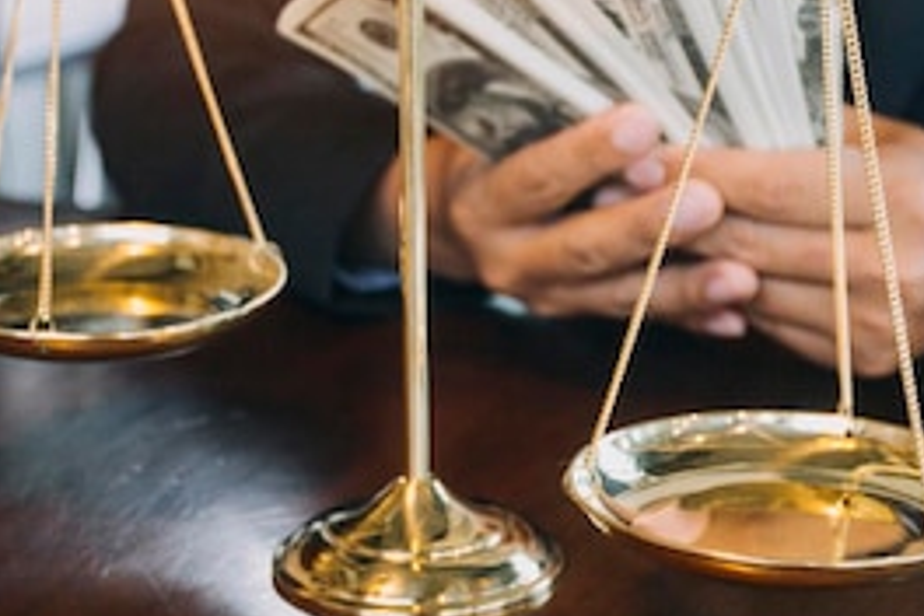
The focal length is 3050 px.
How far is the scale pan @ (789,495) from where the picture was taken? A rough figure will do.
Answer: 932 mm, roughly.
